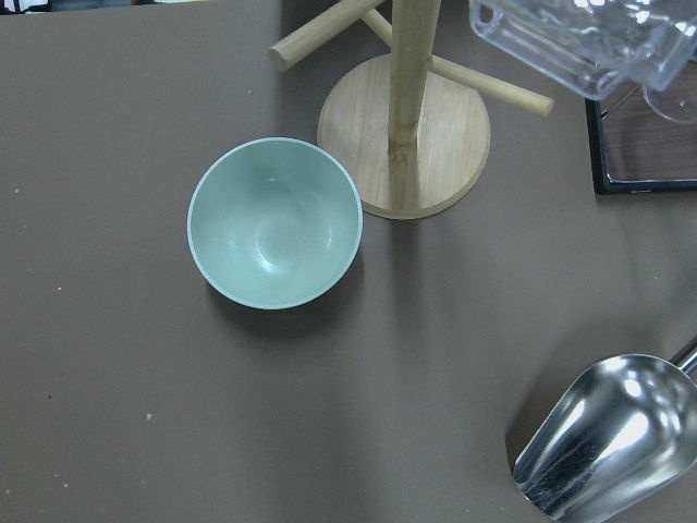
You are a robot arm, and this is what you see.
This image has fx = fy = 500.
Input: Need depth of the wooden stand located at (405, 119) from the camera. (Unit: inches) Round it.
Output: 15
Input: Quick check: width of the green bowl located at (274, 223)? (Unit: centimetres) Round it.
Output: 14
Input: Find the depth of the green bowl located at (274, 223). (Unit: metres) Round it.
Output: 0.44
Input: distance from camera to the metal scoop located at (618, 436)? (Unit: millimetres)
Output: 384
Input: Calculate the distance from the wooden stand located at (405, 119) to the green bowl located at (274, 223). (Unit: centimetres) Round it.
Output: 14
